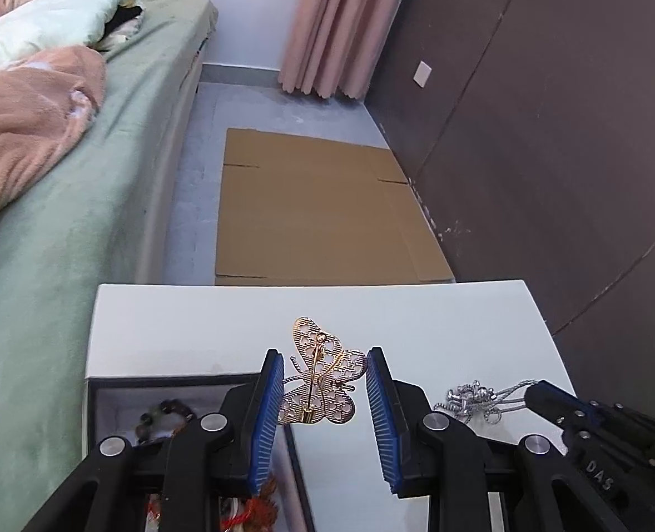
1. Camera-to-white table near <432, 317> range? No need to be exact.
about 12 inches
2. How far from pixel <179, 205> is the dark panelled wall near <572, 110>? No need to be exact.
about 42 inches
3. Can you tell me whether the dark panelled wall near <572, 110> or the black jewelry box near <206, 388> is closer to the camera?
the black jewelry box
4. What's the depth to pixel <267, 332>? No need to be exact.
about 10 inches
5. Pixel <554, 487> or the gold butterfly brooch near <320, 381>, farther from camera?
the gold butterfly brooch near <320, 381>
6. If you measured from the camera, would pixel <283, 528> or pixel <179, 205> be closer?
pixel <283, 528>
